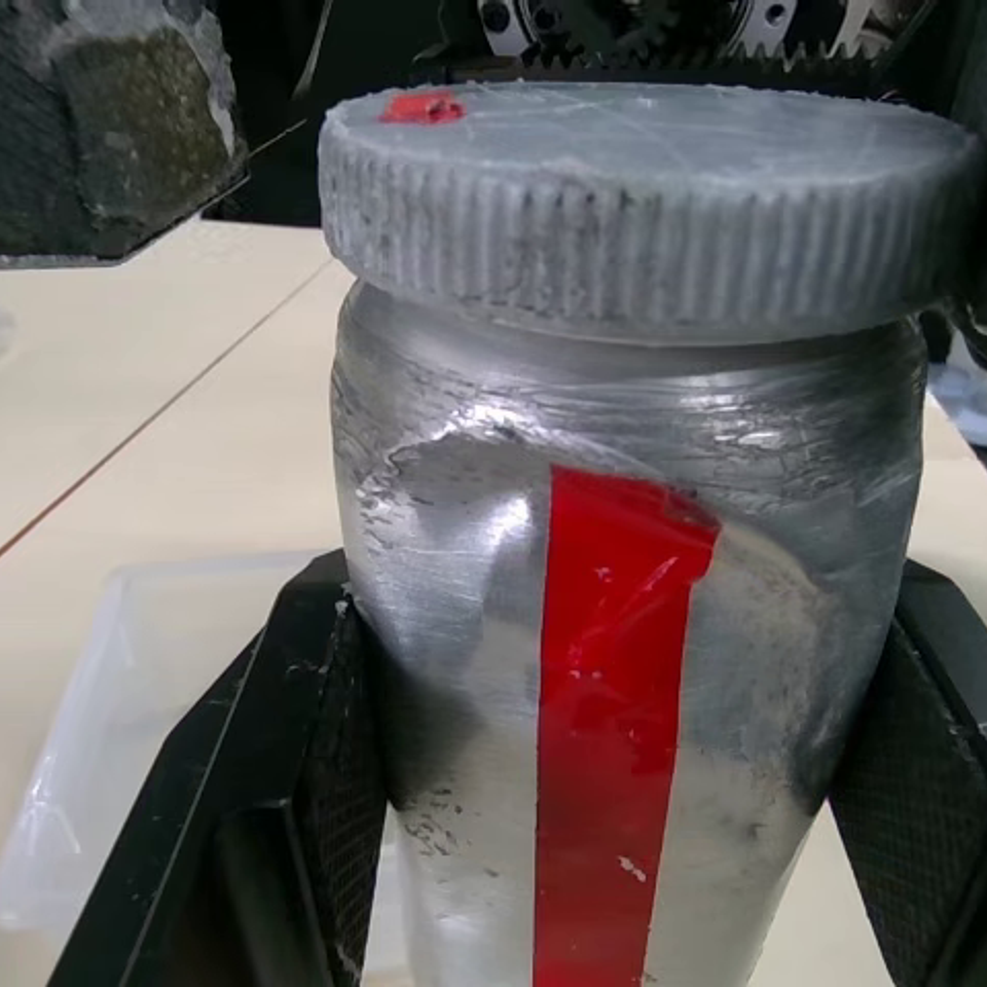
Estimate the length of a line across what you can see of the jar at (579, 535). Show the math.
Actual span ≈ 4.6 cm
Opposite edges: (344, 535), (905, 535)
Span in the image = 905 - 344 = 561 px
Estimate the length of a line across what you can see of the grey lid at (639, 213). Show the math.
Actual span ≈ 4.7 cm
Opposite edges: (321, 204), (967, 224)
Span in the image = √((967 - 321)² + (224 - 204)²) = 646 px
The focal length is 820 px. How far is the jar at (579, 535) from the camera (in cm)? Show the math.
Depth = focal length × actual span / span in the image = 820 × 4.6 / 561 = 6.7 cm
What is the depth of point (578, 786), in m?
0.07
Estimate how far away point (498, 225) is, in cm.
5.2
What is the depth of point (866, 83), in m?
0.08
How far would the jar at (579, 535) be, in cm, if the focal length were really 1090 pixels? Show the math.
Depth = focal length × actual span / span in the image = 1090 × 4.6 / 561 = 8.9 cm
